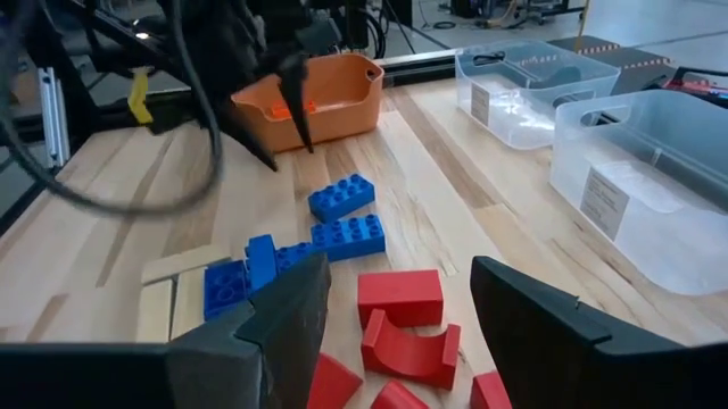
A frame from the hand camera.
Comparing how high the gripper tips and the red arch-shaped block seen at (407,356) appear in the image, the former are higher.
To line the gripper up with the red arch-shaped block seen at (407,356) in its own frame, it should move 1.3 centimeters to the right and 12.3 centimeters down.
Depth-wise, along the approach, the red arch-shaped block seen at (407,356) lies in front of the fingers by 10.2 centimeters.
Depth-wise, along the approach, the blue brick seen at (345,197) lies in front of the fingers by 26.5 centimeters.
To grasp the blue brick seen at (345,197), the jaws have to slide left.
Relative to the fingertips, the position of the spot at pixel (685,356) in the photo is lower.
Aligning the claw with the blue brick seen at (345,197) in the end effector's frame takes 3.8 centimeters to the left and 6.7 centimeters down.
